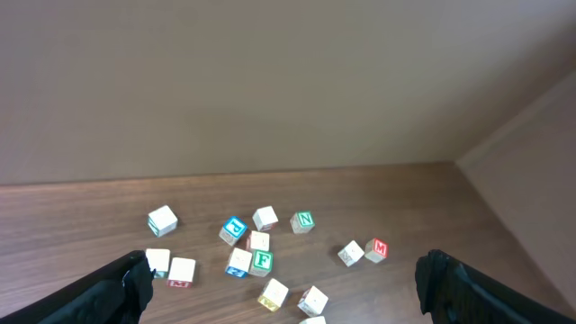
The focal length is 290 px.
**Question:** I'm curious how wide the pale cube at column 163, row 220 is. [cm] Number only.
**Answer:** 4.1

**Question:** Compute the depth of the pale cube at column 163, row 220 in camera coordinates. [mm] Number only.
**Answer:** 434

